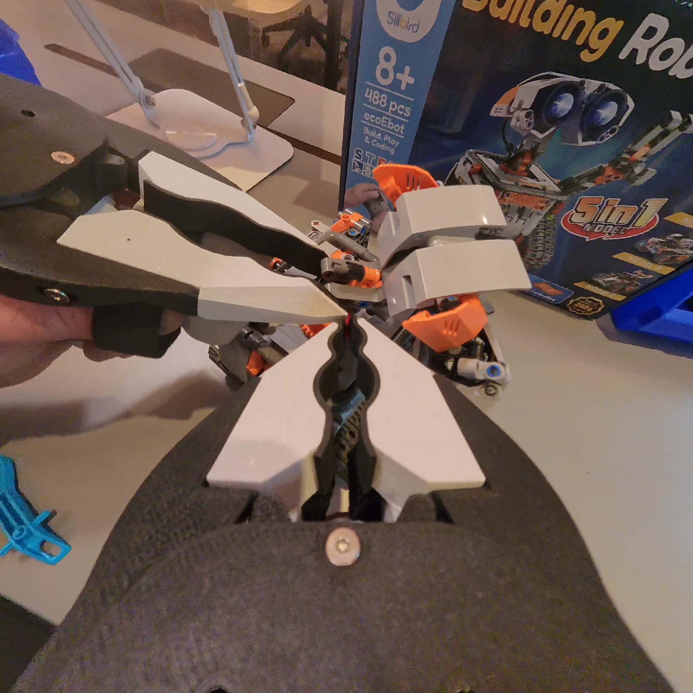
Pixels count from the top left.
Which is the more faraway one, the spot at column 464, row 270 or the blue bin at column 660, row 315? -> The blue bin at column 660, row 315.
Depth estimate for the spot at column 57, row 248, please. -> 8.6 cm.
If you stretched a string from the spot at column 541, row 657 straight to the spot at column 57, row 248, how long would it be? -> 14.1 cm.
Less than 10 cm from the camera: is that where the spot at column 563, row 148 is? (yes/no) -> No.
